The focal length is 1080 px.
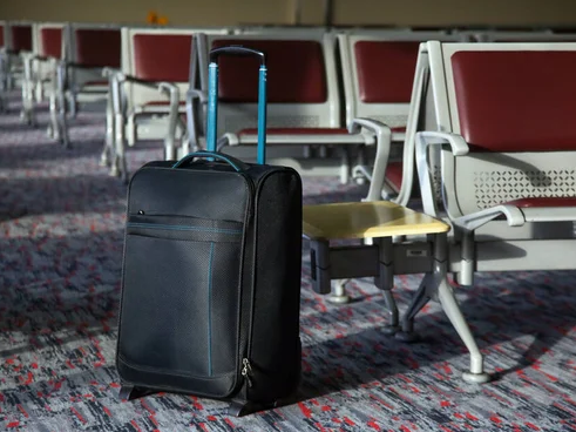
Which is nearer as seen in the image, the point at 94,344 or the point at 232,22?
the point at 94,344

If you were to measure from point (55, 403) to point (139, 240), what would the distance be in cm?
48

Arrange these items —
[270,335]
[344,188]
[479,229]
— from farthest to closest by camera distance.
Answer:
[344,188] → [479,229] → [270,335]

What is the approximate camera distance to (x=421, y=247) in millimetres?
2921

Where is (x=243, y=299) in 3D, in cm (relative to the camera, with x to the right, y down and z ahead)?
(-10, 19, 245)

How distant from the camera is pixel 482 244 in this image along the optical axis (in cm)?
299

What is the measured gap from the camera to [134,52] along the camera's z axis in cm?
645

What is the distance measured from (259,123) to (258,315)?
0.59 meters

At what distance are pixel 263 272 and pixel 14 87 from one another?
473 inches

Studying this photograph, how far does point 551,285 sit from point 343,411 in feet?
5.38

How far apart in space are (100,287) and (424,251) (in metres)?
1.44

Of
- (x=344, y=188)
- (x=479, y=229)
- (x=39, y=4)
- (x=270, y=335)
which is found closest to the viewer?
(x=270, y=335)

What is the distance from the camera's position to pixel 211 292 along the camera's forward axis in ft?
8.04

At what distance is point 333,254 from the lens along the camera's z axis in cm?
280

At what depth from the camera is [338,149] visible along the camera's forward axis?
5.10m

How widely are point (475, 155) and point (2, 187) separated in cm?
401

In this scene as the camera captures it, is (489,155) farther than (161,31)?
No

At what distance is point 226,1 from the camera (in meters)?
19.5

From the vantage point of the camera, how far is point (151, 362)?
2.55m

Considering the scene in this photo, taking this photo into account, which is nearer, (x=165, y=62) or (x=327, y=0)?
(x=165, y=62)

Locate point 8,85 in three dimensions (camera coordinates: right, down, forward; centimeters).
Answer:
(-335, -157, 1297)

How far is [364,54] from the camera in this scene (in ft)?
16.2

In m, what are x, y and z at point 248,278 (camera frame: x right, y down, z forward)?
(-0.09, 0.14, 2.45)
